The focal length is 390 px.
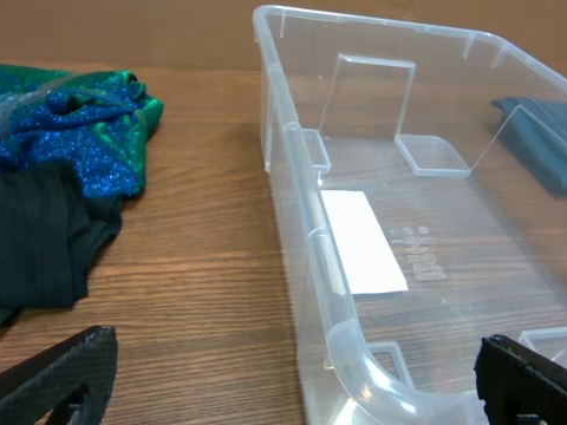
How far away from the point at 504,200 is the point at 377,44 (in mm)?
214

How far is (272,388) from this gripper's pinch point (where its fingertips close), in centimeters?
15.8

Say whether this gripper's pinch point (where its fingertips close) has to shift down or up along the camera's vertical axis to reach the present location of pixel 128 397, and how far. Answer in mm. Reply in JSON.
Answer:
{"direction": "down", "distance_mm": 72}

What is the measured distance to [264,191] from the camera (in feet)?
1.23

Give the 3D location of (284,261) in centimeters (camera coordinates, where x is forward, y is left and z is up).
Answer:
(31.2, -0.1, -4.0)

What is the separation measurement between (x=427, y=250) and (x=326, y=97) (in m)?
0.20

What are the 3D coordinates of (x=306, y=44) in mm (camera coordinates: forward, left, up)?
(386, -24, 170)

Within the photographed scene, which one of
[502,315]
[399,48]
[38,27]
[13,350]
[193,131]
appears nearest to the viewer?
[13,350]

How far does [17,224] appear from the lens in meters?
0.26

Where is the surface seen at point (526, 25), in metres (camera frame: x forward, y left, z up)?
(0.647, -0.425, 0.328)

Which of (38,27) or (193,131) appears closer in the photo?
(193,131)

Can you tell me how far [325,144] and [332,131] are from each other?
0.02 m

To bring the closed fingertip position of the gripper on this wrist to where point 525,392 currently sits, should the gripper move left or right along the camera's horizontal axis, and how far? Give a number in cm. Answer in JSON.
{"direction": "right", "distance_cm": 4.5}

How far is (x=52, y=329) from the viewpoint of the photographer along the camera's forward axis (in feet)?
0.81

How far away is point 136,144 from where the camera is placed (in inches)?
13.97

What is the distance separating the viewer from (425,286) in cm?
30.8

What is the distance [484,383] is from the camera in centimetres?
9.0

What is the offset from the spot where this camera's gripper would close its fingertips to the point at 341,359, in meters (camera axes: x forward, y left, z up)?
(0.022, -0.015, -0.011)

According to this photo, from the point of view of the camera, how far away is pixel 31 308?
255 millimetres

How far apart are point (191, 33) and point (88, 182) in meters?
0.33

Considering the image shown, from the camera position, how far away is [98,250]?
0.977 feet

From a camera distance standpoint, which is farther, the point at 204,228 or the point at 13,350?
the point at 204,228

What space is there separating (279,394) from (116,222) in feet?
0.61

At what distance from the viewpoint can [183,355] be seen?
0.800ft

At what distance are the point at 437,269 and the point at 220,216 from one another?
0.637 feet

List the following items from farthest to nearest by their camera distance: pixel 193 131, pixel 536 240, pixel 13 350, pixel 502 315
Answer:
pixel 193 131, pixel 536 240, pixel 502 315, pixel 13 350

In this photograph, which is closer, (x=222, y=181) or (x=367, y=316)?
(x=367, y=316)
